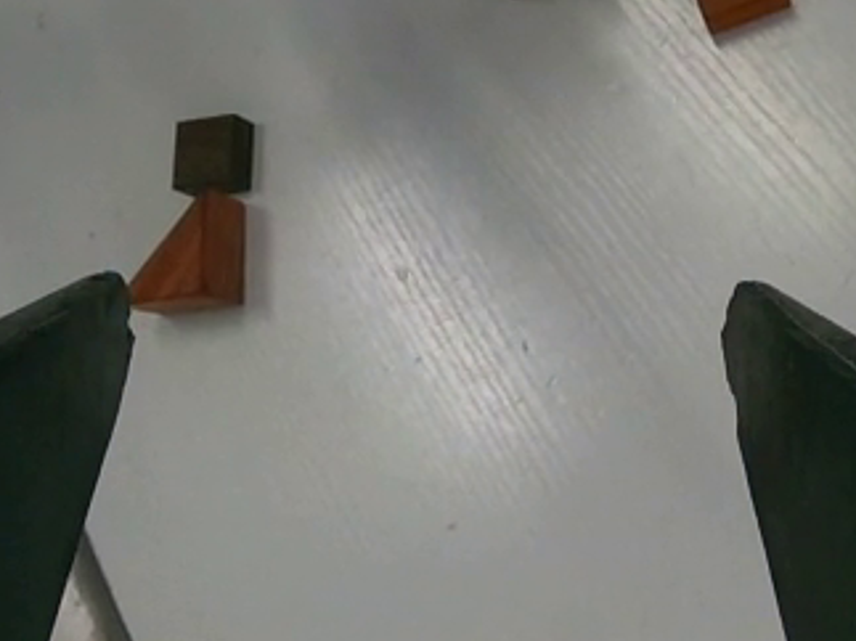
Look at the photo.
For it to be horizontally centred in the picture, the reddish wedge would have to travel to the right.
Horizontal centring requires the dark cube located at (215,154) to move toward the right.
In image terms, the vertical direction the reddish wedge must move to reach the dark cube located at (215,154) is up.
